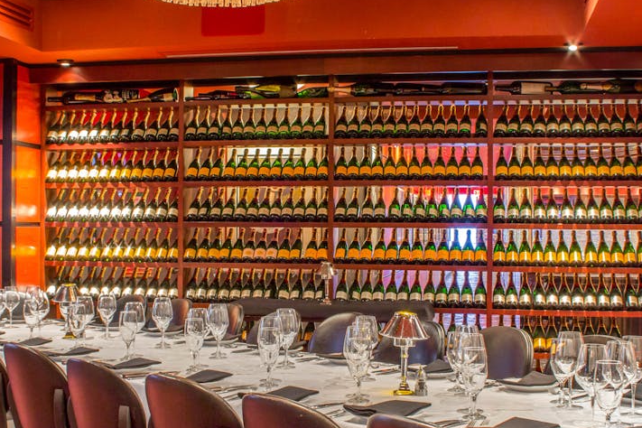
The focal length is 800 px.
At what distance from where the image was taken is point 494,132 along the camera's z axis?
5.92 m

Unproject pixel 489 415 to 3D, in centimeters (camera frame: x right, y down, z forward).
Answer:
(53, 63, 247)

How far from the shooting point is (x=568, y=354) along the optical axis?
7.94 feet

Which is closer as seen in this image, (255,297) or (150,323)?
(150,323)

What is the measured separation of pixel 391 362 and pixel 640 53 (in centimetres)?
321

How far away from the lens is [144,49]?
5.90 m

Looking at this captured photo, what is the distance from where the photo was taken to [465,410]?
2.53m

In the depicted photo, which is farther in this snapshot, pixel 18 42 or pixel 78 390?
pixel 18 42

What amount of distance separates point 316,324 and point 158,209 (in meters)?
1.73

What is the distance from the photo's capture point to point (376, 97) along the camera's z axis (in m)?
6.14

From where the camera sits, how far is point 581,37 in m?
5.40

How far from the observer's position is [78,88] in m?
6.78

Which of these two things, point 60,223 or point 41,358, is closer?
point 41,358

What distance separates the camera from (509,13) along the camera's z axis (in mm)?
5390

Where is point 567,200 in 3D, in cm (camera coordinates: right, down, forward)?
(184, -10, 595)

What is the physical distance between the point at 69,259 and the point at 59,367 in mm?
4033

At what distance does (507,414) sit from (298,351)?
143 centimetres

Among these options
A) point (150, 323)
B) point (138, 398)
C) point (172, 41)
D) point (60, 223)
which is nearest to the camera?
point (138, 398)

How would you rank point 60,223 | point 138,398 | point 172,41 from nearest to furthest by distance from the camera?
point 138,398 → point 172,41 → point 60,223

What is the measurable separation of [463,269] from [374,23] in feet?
6.28

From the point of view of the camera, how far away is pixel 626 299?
583 cm

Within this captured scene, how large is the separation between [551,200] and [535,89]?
0.83 m

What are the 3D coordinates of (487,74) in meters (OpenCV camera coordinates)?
(1.25, -1.05, 6.03)
